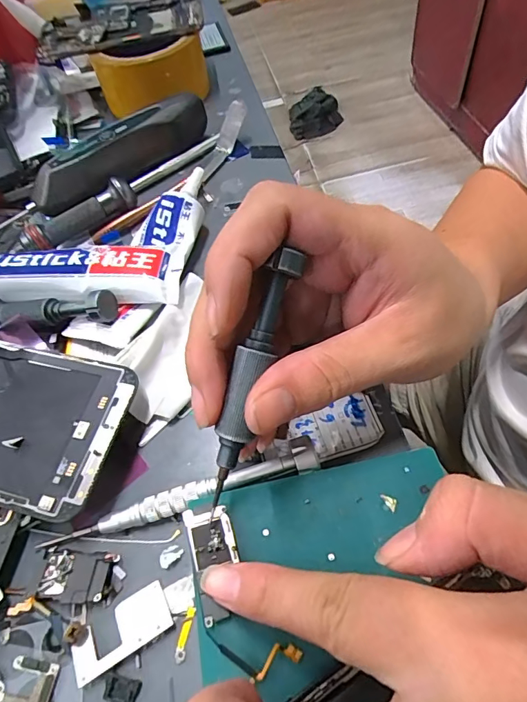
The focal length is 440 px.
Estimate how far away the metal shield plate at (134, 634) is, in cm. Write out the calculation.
Endpoints: (73, 665), (167, 601)
Physical span ≈ 4.5 cm
Span in the image = √((167 − 73)² + (665 − 601)²) = 114 px
Distance = focal length × physical span ÷ span in the image = 440 × 4.5 ÷ 114 = 17.4 cm
